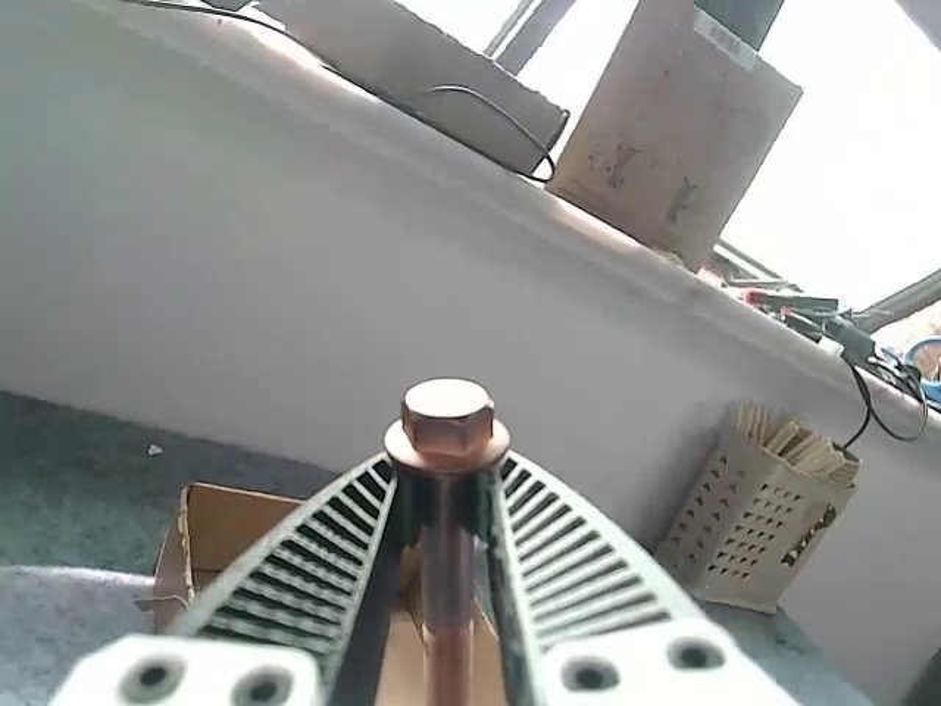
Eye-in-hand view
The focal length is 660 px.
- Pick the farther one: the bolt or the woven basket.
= woven basket
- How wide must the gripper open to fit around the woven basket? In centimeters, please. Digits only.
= 13.5
